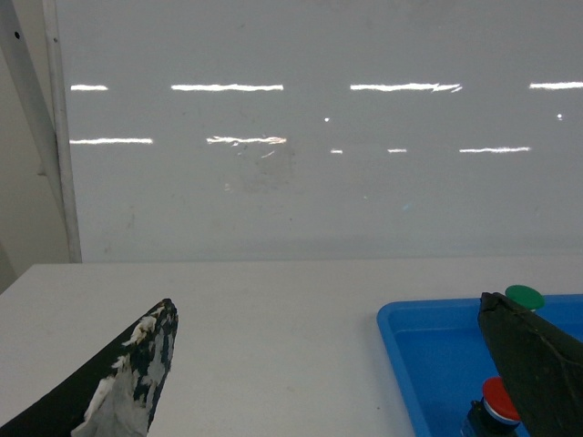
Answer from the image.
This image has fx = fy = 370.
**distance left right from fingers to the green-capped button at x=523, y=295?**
23.8 cm to the right

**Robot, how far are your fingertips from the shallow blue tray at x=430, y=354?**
38.0 cm

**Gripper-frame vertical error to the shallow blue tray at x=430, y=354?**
27.6 cm down

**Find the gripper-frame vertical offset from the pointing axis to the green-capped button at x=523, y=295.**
20.1 cm down

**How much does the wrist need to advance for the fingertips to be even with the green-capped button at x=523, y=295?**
23.3 cm

